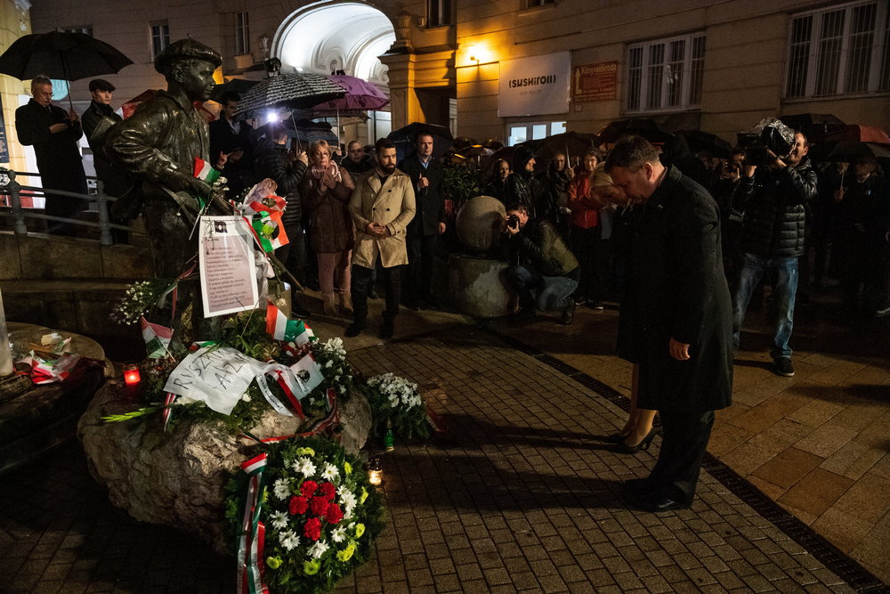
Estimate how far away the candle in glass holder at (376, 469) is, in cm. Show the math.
Edges: (373, 456), (377, 487)
True span ≈ 20.5 cm
Span in pixels = √((377 − 373)² + (487 − 456)²) = 31 px
Focal length ≈ 620 px
Depth = focal length × true span ÷ span in pixels = 620 × 20.5 ÷ 31 = 410.0 cm
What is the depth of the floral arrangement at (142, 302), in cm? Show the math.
Edges: (116, 323), (160, 279)
True span ≈ 37.0 cm
Span in pixels = √((160 − 116)² + (323 − 279)²) = 62 px
Depth = focal length × true span ÷ span in pixels = 620 × 37.0 ÷ 62 = 370.0 cm
